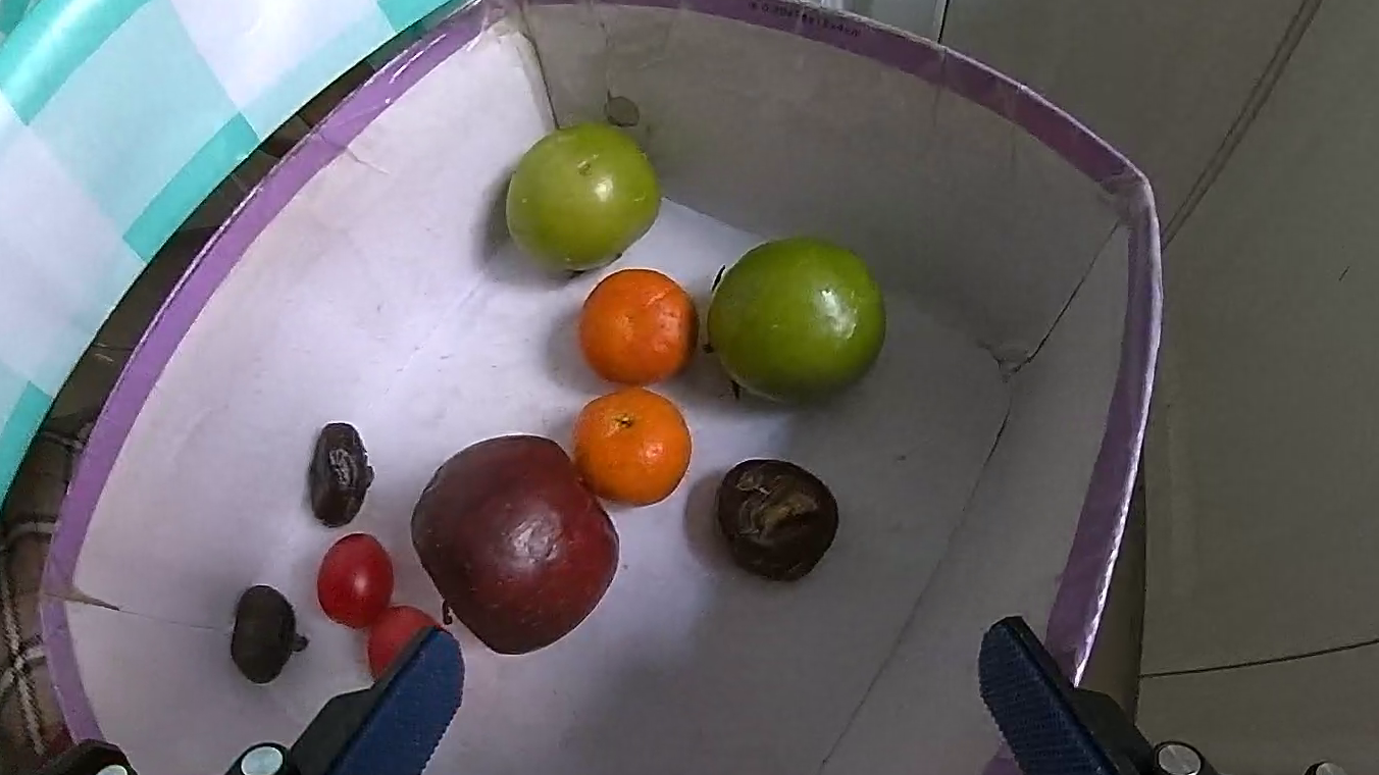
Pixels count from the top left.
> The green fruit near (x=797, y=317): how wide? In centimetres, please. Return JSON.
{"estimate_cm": 6.0}
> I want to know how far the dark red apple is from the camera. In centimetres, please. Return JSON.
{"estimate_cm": 17.2}
